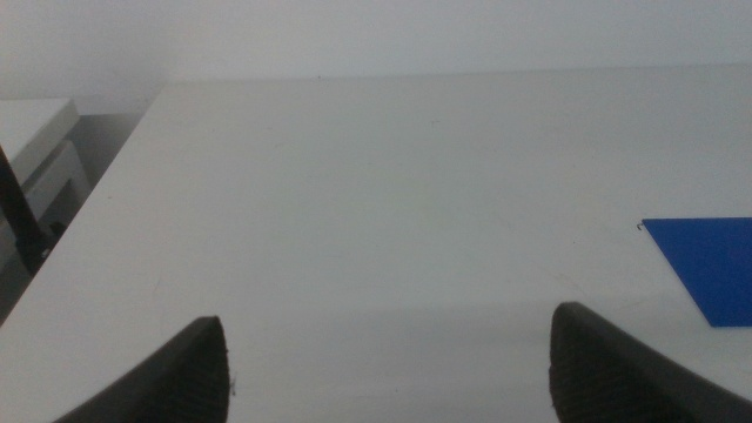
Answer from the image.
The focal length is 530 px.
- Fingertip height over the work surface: 129 millimetres.
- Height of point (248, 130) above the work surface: 0 millimetres.
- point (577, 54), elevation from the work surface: 21 millimetres.
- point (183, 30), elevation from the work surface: 62 millimetres.
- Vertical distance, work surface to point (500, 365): 0 millimetres.
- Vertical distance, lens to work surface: 222 millimetres.
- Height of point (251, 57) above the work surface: 31 millimetres.
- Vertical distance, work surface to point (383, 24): 62 millimetres.
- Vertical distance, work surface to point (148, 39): 53 millimetres.
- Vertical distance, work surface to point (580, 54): 21 millimetres.
